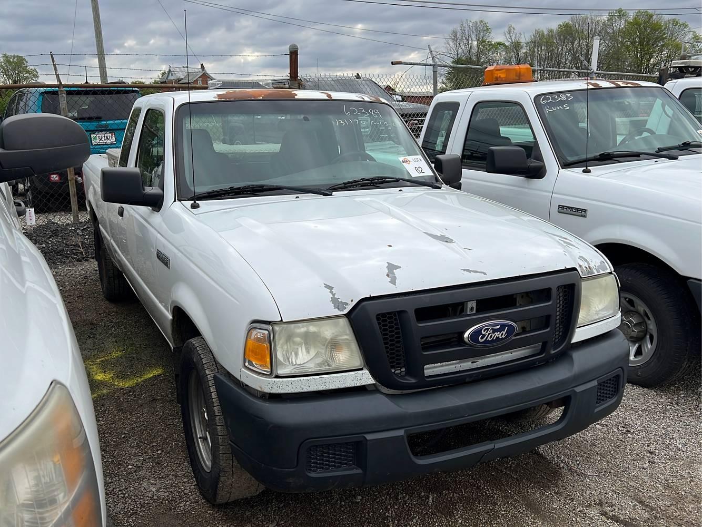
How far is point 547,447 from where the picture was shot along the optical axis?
3.32 meters

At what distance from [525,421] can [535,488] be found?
325 mm

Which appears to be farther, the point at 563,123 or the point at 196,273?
the point at 563,123

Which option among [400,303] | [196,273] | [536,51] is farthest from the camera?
[536,51]

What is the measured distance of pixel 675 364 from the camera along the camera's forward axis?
379cm

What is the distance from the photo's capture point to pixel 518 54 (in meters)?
26.8

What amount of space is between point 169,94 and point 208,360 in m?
2.10

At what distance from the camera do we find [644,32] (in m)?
45.6

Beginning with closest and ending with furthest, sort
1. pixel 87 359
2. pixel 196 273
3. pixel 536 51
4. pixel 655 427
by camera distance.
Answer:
pixel 196 273 → pixel 655 427 → pixel 87 359 → pixel 536 51

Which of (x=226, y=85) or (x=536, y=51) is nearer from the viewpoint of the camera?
(x=226, y=85)

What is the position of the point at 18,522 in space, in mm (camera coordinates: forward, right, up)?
(1128, -601, -468)

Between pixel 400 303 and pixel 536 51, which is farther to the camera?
pixel 536 51

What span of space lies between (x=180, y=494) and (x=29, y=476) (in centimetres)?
187

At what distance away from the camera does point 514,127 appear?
4856 millimetres

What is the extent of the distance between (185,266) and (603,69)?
34427 millimetres

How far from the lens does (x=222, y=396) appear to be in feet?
7.63

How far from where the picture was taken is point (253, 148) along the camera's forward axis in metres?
3.61

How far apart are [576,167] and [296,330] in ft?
9.84

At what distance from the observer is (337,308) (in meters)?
2.19

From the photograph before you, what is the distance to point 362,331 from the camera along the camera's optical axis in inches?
86.2

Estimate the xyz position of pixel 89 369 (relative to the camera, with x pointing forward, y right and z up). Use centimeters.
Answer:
(435, -183, -74)

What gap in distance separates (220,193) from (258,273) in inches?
43.4

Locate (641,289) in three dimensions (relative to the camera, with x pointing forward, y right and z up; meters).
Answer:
(3.83, 1.79, -0.16)
